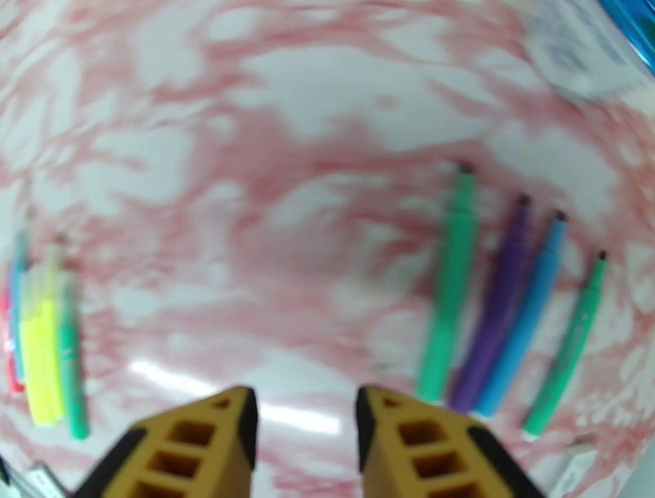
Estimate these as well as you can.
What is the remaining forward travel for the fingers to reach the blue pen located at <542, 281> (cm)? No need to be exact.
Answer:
6 cm
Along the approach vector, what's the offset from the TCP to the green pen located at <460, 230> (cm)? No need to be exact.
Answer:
8 cm
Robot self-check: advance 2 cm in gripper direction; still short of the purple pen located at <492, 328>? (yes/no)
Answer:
yes
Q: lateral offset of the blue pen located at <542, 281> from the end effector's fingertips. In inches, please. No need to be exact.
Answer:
5 in right
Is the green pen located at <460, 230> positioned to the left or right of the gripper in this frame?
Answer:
right
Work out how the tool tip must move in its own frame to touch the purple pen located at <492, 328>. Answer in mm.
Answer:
87 mm right, 21 mm down, 50 mm forward
